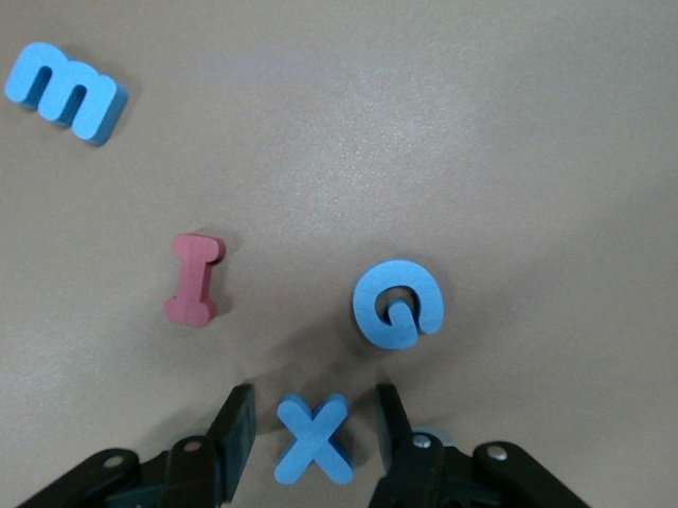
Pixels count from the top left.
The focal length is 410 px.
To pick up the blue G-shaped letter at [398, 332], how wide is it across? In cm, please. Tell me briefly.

3.1 cm wide.

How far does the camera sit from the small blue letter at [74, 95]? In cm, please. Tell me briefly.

Somewhere near 14.5 cm.

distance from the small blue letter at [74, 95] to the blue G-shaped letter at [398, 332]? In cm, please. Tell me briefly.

roughly 14.3 cm

